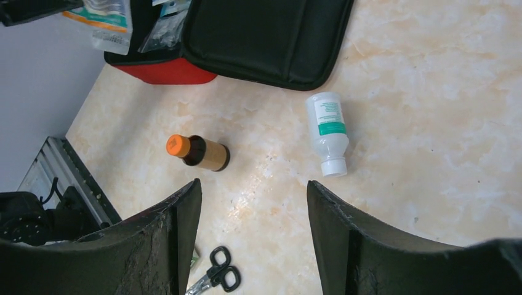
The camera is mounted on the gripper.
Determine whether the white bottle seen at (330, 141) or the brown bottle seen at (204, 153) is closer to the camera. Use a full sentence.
Between the white bottle seen at (330, 141) and the brown bottle seen at (204, 153), the one more in the foreground is the white bottle.

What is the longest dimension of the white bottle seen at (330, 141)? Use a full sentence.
The longest measurement of the white bottle seen at (330, 141) is around 10.2 centimetres.

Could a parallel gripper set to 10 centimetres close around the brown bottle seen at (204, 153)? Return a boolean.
True

